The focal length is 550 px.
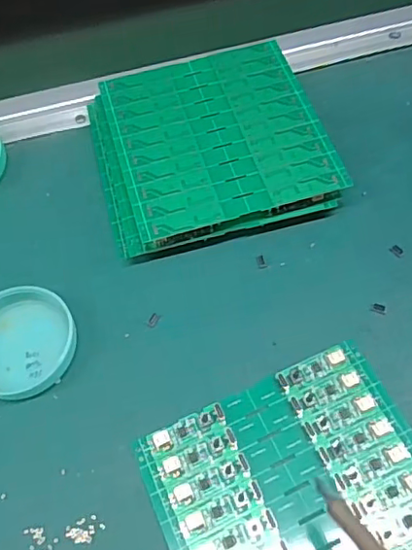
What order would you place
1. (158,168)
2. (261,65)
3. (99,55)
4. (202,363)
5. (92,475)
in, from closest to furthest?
(92,475), (202,363), (158,168), (261,65), (99,55)

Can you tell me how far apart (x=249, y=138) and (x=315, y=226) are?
7.3 centimetres

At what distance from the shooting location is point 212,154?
1.181ft

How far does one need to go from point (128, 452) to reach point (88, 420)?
0.028 meters

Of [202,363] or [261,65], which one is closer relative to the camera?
[202,363]

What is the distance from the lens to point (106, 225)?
36.6 cm

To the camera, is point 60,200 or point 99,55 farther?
point 99,55

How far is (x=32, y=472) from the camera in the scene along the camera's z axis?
0.962 feet

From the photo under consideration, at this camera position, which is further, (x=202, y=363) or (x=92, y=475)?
(x=202, y=363)

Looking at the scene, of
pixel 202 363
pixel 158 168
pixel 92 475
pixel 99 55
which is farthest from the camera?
pixel 99 55

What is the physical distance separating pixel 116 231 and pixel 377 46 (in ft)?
0.857

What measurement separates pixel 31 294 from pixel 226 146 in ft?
0.513

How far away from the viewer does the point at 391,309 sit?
328 mm

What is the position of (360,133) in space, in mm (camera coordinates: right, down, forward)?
(111, -101, 393)

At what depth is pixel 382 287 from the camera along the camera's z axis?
13.21 inches

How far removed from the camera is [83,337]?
32.5cm

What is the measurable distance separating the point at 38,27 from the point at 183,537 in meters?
0.508

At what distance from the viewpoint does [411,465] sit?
0.932ft

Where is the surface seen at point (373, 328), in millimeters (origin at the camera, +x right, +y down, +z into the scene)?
(97, 31, 324)

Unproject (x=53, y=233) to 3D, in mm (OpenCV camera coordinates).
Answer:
(-101, -28, 366)

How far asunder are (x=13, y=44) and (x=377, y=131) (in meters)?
0.379

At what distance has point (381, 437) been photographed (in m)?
0.293

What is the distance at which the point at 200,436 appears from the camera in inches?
11.72
